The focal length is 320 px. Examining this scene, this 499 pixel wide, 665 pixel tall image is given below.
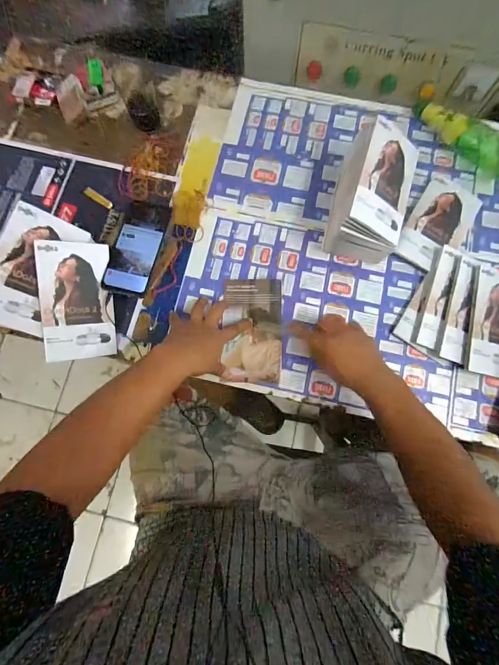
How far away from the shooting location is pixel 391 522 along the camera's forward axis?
1.496 ft

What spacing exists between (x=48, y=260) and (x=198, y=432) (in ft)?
1.120

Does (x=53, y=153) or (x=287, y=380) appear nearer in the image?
(x=287, y=380)

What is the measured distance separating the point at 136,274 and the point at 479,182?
0.640 meters

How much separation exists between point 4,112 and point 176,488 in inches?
30.42

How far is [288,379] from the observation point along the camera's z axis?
0.536m

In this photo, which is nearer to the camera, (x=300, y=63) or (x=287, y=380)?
(x=287, y=380)

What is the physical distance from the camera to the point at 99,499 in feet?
3.846

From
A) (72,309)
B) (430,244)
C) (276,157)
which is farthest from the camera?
(276,157)

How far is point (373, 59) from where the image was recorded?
623 millimetres

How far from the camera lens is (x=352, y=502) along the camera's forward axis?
0.475 metres

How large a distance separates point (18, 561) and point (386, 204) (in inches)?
23.88

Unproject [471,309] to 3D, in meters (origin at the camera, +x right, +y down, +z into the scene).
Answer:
(0.364, -0.038, 0.531)

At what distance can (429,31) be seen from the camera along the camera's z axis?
1.855 feet

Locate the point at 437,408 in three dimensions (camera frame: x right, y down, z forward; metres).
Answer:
(0.310, 0.126, 0.533)

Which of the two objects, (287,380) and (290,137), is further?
(290,137)

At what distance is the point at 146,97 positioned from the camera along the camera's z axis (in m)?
0.593

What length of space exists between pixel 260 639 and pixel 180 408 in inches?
12.32

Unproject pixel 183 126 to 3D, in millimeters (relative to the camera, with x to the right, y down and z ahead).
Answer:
(-129, -405, 636)

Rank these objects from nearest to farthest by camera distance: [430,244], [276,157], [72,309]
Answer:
[72,309]
[430,244]
[276,157]

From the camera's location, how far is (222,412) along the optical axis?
578 mm

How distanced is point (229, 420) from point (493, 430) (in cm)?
42.9

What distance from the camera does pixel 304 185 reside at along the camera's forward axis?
0.607 m
